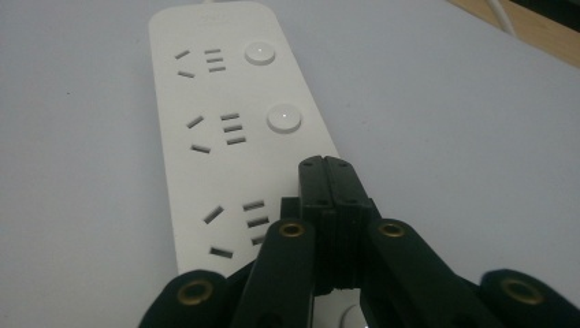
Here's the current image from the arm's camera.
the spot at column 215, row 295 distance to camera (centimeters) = 6
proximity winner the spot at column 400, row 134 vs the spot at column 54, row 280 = spot at column 54, row 280
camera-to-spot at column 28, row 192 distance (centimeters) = 13
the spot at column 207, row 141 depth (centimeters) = 12
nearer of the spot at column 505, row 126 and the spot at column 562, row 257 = spot at column 562, row 257
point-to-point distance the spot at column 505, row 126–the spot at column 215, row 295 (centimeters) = 20
